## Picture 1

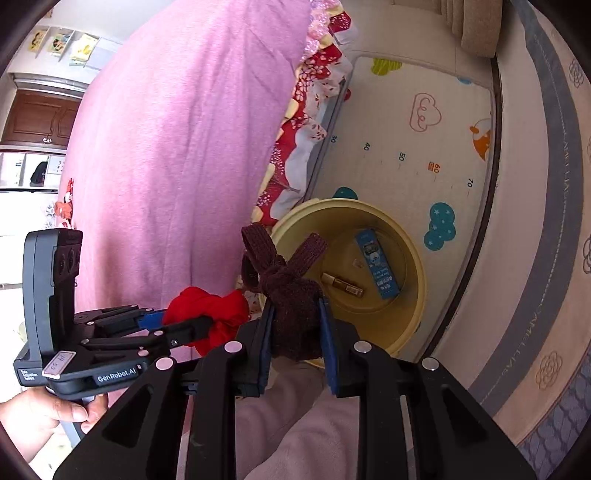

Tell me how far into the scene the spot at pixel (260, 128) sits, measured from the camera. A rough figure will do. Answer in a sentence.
In this image, the depth of the spot at pixel (260, 128) is roughly 30 cm.
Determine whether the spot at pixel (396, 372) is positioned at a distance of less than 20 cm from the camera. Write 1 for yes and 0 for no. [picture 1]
1
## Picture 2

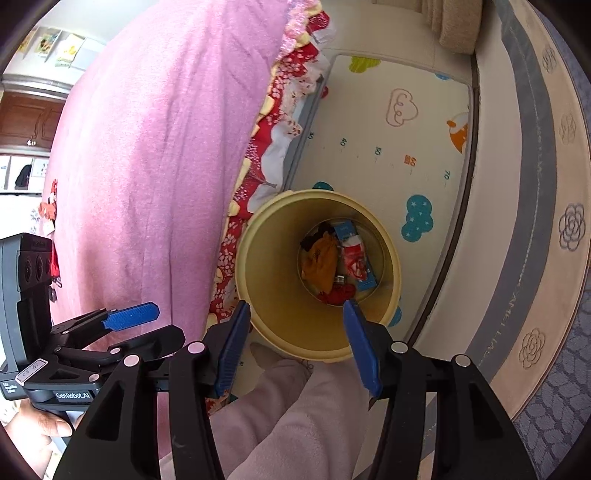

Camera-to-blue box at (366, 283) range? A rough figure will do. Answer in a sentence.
The camera is separated from the blue box at (366, 283) by 53 cm.
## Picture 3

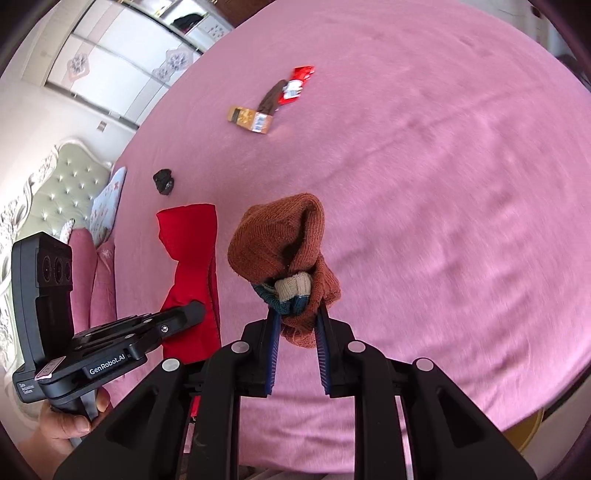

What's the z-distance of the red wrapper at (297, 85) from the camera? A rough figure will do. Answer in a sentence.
The distance between the lens and the red wrapper at (297, 85) is 33 cm.
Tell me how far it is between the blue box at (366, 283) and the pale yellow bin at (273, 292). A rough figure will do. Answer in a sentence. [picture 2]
The segment joining the blue box at (366, 283) and the pale yellow bin at (273, 292) has a length of 22 cm.
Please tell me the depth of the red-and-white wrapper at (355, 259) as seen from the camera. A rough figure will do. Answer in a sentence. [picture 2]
Measured from the camera, the red-and-white wrapper at (355, 259) is 53 cm away.
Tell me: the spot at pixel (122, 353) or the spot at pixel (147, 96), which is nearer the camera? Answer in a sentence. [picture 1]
Weighing the spot at pixel (122, 353) against the spot at pixel (147, 96) for camera distance, the nearer is the spot at pixel (122, 353).
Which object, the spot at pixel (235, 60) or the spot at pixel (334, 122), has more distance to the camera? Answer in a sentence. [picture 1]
Of the spot at pixel (235, 60) and the spot at pixel (334, 122), the camera is farther from the spot at pixel (334, 122).
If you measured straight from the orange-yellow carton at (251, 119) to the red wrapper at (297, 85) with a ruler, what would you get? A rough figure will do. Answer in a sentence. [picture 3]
The orange-yellow carton at (251, 119) and the red wrapper at (297, 85) sit about 11 cm from each other.
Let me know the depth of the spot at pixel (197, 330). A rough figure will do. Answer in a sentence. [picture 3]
The camera sees the spot at pixel (197, 330) at a depth of 19 cm.
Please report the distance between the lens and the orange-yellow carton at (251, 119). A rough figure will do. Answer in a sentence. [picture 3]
The camera is separated from the orange-yellow carton at (251, 119) by 34 cm.
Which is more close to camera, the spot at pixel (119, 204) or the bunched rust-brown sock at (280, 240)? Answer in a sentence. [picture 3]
In the depth comparison of the spot at pixel (119, 204) and the bunched rust-brown sock at (280, 240), the closer one is the bunched rust-brown sock at (280, 240).
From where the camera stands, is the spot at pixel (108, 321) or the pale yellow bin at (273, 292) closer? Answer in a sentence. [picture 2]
Comparing how far the spot at pixel (108, 321) and the pale yellow bin at (273, 292) are from the camera, the nearer is the spot at pixel (108, 321).
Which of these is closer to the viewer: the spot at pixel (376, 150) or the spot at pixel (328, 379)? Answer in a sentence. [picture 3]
Of the spot at pixel (376, 150) and the spot at pixel (328, 379), the shallower in depth is the spot at pixel (328, 379).
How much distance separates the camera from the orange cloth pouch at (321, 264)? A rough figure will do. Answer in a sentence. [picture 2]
Along the camera's viewing axis, the orange cloth pouch at (321, 264) is 55 cm out.
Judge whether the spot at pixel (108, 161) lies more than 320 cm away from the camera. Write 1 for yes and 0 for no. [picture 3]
0
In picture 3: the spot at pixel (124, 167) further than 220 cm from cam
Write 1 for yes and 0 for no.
0
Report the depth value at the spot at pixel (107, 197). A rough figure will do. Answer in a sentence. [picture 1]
The spot at pixel (107, 197) sits 21 cm from the camera.
